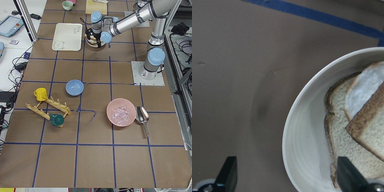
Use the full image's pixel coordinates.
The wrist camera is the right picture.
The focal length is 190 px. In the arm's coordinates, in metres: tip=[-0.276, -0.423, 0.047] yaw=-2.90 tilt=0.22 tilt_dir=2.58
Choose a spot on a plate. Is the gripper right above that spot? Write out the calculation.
Plate: pixel (302, 140)
Where the gripper would land: (275, 134)
Error right in the image ≈ 0.032 m
Error up in the image ≈ -0.009 m
Image right, in the arm's axes = (cos(yaw), sin(yaw)) = (cos(-2.90), sin(-2.90)) = (-0.971, -0.239)
Image up, in the arm's axes = (-sin(yaw), cos(yaw)) = (0.239, -0.971)
Move = error right × image right + error up × image up = 0.032 × (-0.971, -0.239) + (-0.009) × (0.239, -0.971) = (-0.033, 0.001) m
Target = tip + move = (-0.276, -0.423) + (-0.033, 0.001) = (-0.309, -0.422) m
Length of the move = √((-0.033)² + 0.001²) = 0.033 m
Lined up (within 0.02 m)? 0.033 ≥ 0.02, so no
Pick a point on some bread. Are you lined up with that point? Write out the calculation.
Bread: pixel (378, 120)
Where the gripper would land: (275, 134)
Error right in the image ≈ 0.090 m
Error up in the image ≈ 0.030 m
Image right, in the arm's axes = (cos(yaw), sin(yaw)) = (cos(-2.90), sin(-2.90)) = (-0.971, -0.239)
Image up, in the arm's axes = (-sin(yaw), cos(yaw)) = (0.239, -0.971)
Move = error right × image right + error up × image up = 0.090 × (-0.971, -0.239) + 0.030 × (0.239, -0.971) = (-0.080, -0.051) m
Target = tip + move = (-0.276, -0.423) + (-0.080, -0.051) = (-0.356, -0.474) m
Length of the move = √((-0.080)² + (-0.051)²) = 0.095 m
Lined up (within 0.02 m)? 0.095 ≥ 0.02, so no
